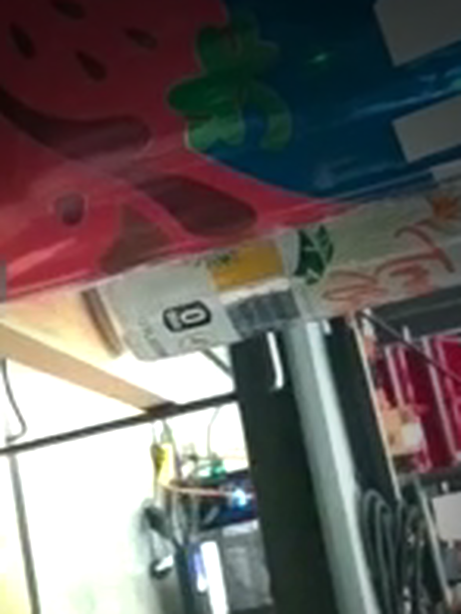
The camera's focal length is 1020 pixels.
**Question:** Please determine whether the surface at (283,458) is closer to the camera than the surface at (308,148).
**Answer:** No.

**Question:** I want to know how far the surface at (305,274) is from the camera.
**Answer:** 22.5cm.

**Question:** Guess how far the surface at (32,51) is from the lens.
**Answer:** 12.5cm.

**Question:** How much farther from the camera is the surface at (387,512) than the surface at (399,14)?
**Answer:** 75.0cm.

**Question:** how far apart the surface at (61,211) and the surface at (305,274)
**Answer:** 9.8cm.

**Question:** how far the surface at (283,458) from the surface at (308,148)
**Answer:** 68.7cm.

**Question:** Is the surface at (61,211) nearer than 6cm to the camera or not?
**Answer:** No.

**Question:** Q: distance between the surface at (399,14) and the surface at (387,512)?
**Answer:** 78.6cm.

